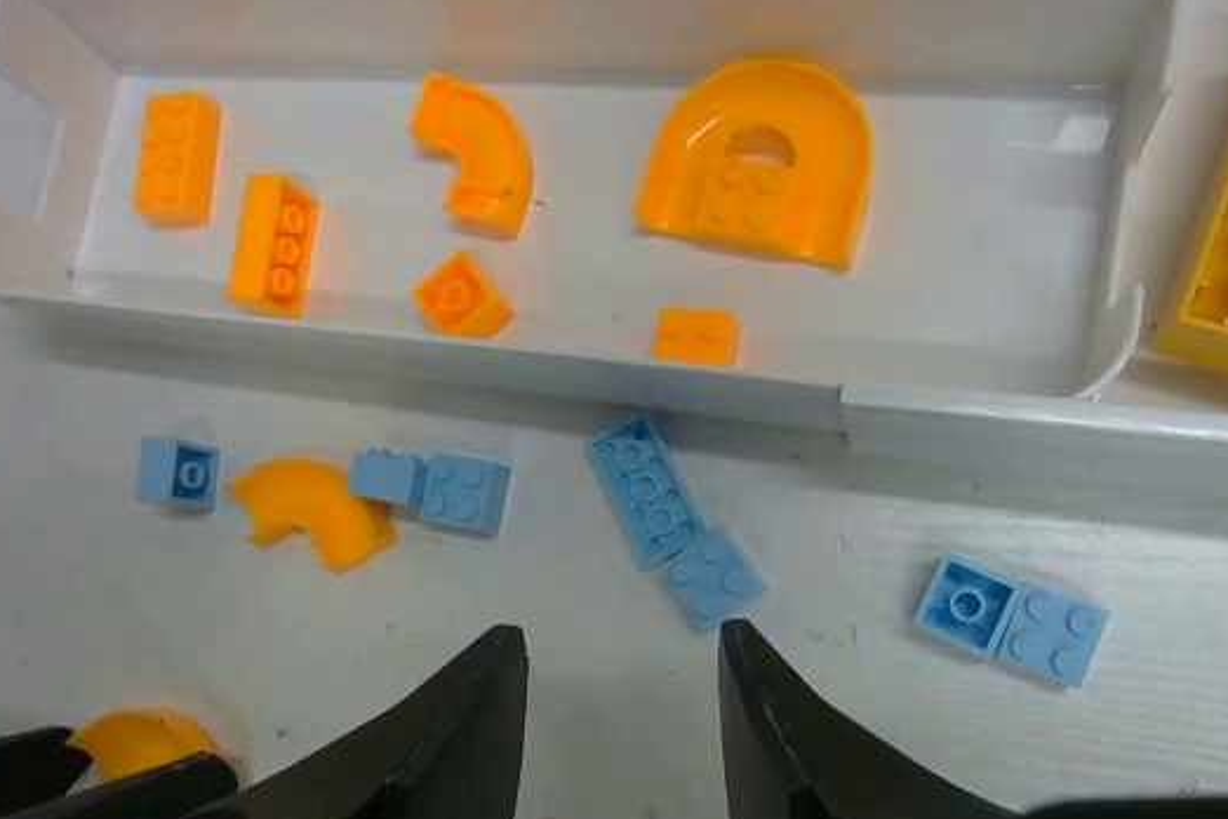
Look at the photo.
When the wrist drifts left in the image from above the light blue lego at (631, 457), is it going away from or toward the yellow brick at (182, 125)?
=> toward
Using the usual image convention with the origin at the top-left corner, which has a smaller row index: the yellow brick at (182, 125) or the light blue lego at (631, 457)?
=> the yellow brick
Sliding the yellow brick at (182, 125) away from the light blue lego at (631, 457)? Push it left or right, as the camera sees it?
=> left
